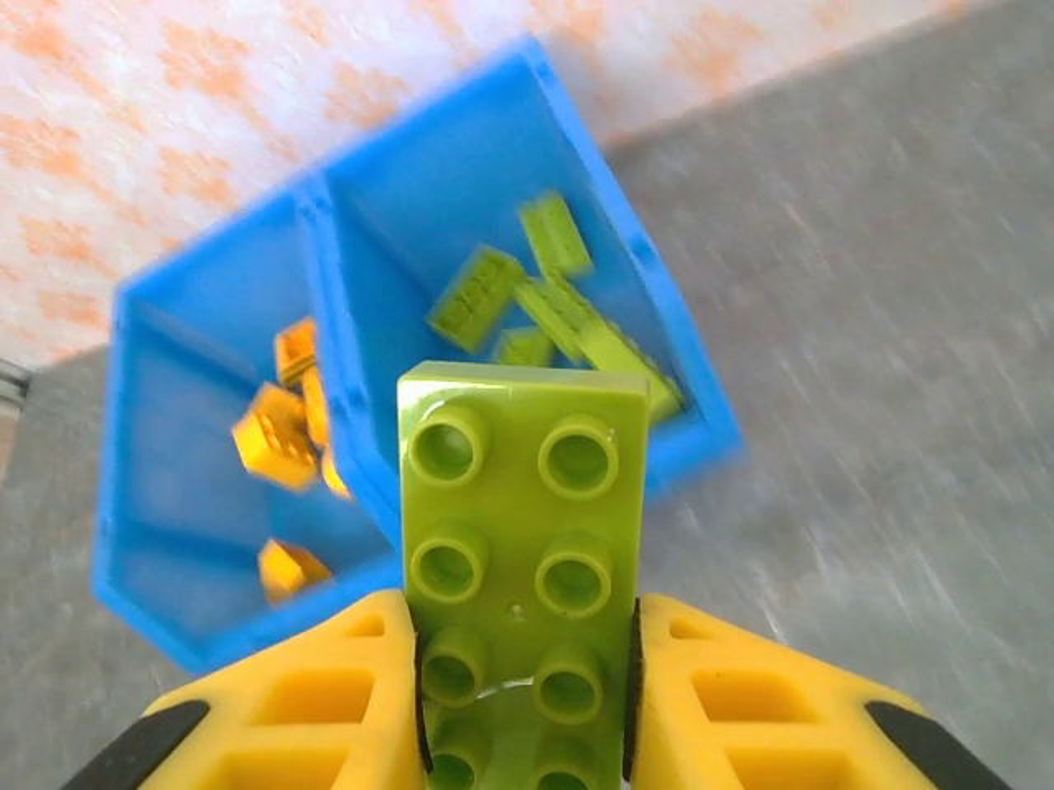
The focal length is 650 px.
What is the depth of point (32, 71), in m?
0.39
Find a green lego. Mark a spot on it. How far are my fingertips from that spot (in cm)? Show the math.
Where the fingertips would meet: pixel (536, 631), depth ≈ 9.3 cm
Green lego: pixel (524, 494), depth ≈ 8.0 cm
Ahead = object depth − fingertip depth = 8.0 − 9.3 = -1.3 cm
Right of the fingertips ≈ -0.2 cm
Down from the fingertips ≈ -2.2 cm
Distance = √(ahead² + right² + down²) = √((-1.3)² + (-0.2)² + (-2.2)²) = 2.6 cm
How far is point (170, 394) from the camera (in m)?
0.40
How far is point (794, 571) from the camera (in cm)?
29.6
